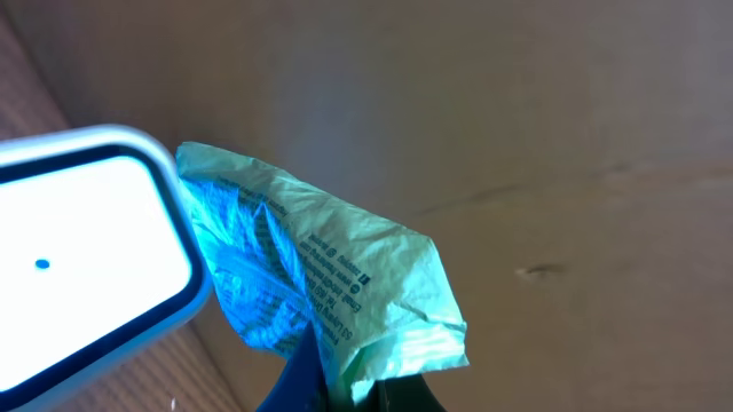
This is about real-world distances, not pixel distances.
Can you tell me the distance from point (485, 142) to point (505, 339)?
11.0 cm

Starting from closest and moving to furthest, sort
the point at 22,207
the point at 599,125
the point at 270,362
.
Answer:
the point at 22,207 → the point at 599,125 → the point at 270,362

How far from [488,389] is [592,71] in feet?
0.591

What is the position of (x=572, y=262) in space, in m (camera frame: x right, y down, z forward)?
(0.100, 0.028, 0.177)

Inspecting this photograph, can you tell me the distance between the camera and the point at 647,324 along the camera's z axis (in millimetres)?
178

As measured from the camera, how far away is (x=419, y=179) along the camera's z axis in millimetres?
183

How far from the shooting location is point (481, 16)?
0.151 metres

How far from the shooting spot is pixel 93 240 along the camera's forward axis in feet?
0.449

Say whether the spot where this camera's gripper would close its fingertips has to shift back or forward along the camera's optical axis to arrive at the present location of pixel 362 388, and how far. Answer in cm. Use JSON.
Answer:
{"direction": "back", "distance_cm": 2.7}

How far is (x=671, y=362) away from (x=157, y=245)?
0.809ft

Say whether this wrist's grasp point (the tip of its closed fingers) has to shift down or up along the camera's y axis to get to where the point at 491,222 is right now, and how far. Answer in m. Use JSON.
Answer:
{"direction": "up", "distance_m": 0.026}

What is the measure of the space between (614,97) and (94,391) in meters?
0.283

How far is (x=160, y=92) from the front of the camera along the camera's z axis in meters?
0.208

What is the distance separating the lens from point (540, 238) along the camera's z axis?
17.7 centimetres

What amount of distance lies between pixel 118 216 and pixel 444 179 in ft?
0.461

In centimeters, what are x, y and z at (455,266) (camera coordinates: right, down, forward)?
(4.8, 3.2, 19.5)

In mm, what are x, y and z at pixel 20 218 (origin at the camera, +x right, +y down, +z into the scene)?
(-114, 4, 123)

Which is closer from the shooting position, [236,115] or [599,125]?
[599,125]

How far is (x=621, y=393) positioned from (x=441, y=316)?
188 mm

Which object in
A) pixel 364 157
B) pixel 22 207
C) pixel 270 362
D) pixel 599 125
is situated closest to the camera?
pixel 22 207

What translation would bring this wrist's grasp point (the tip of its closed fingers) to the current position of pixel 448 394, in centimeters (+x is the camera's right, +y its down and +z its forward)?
(5.3, 8.3, 13.6)

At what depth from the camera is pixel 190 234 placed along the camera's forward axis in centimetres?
16.3

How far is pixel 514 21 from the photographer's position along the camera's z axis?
148 mm

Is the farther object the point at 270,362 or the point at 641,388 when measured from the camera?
the point at 270,362

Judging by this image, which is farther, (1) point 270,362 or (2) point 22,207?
(1) point 270,362

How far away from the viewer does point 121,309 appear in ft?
0.461

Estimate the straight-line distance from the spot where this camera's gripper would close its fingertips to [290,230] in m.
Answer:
0.034
